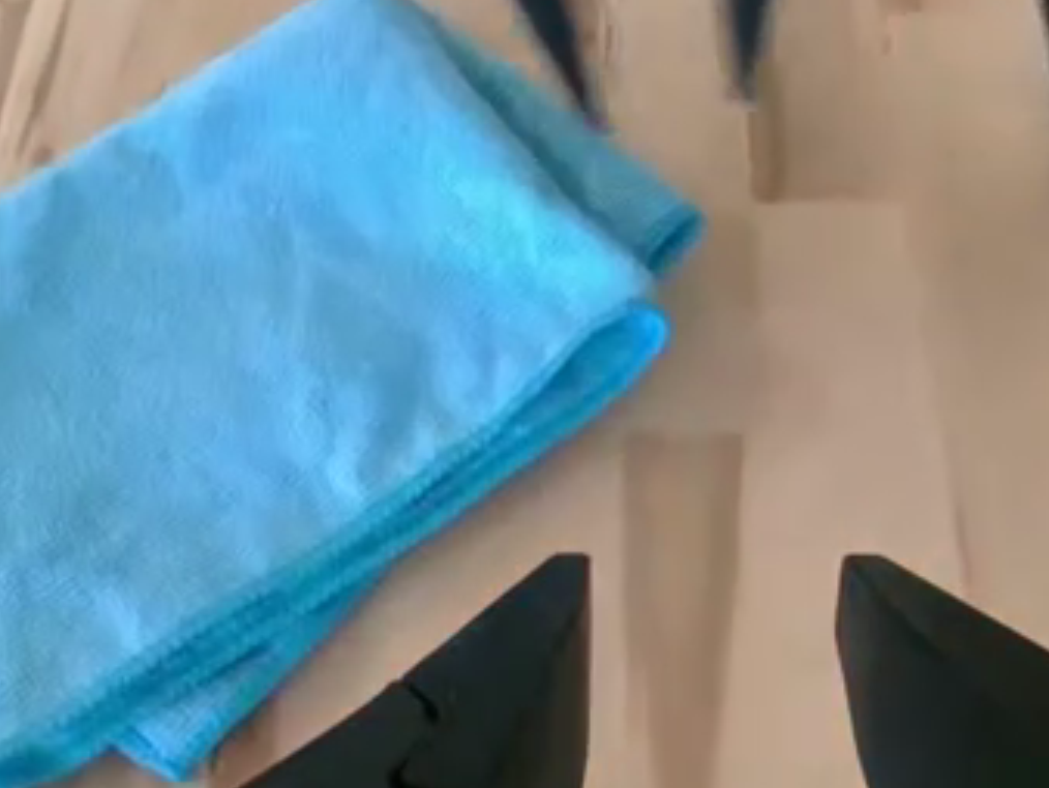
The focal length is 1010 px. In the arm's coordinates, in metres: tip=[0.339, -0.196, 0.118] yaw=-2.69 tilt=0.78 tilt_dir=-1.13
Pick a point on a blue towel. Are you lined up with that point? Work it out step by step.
Blue towel: at (125, 420)
Spot straight below the gripper: (681, 754)
Gap right in the picture ≈ -0.132 m
Gap up in the picture ≈ 0.074 m
Picture right, in the arm's axes = (cos(yaw), sin(yaw)) = (cos(-2.69), sin(-2.69)) = (-0.900, -0.436)
Picture up, in the arm's axes = (-sin(yaw), cos(yaw)) = (0.436, -0.900)
Move = gap right × picture right + gap up × picture up = -0.132 × (-0.900, -0.436) + 0.074 × (0.436, -0.900) = (0.151, -0.009) m
Target = tip + move = (0.339, -0.196) + (0.151, -0.009) = (0.490, -0.205) m
Distance to move = √(0.151² + (-0.009)²) = 0.151 m
Lined up (within 0.02 m)? 0.151 ≥ 0.02, so no
